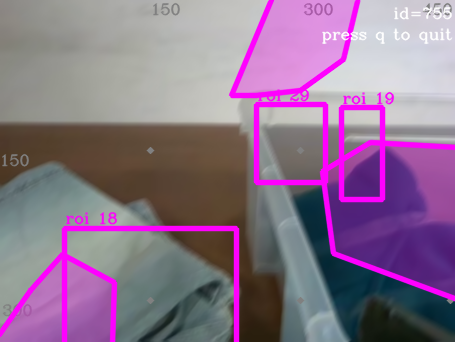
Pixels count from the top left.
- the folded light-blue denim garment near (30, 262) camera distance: 0.309 m
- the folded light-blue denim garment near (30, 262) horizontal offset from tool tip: 0.115 m left
